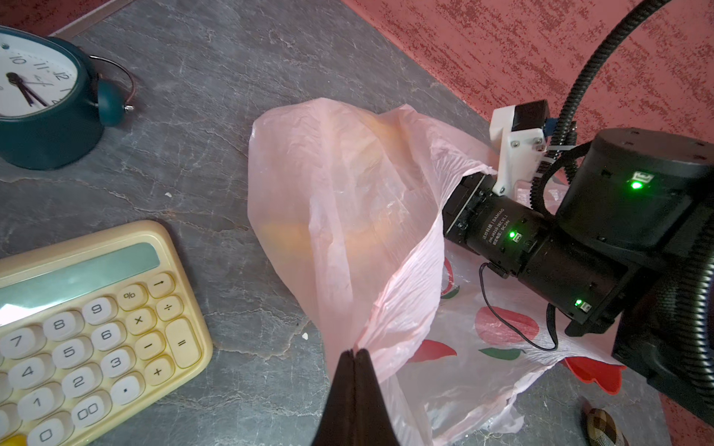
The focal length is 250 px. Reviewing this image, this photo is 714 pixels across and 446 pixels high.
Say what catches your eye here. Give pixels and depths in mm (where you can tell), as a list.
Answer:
- pale pink plastic bag [339,193]
- teal alarm clock [38,97]
- cream calculator [88,328]: 174 mm

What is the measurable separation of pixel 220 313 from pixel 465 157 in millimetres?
259

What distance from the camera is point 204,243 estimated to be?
24.6 centimetres

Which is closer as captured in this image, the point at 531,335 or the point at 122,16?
the point at 531,335

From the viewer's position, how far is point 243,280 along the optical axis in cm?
25.0

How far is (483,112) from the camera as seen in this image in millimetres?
611

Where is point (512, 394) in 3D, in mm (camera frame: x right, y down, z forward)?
(142, 145, 224)

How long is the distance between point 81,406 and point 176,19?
0.39 metres

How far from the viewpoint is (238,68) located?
33.3 cm

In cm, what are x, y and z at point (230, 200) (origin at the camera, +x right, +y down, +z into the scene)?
(-13.4, -2.1, 27.0)

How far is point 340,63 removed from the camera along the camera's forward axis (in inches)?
16.95

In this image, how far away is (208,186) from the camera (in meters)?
0.27

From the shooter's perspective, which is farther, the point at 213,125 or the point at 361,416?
the point at 213,125

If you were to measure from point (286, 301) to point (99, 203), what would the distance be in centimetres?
18.4

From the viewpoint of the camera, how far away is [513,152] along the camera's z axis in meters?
0.24

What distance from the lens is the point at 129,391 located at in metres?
0.17

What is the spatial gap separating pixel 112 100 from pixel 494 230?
0.34 meters

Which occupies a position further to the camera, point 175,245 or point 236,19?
point 236,19
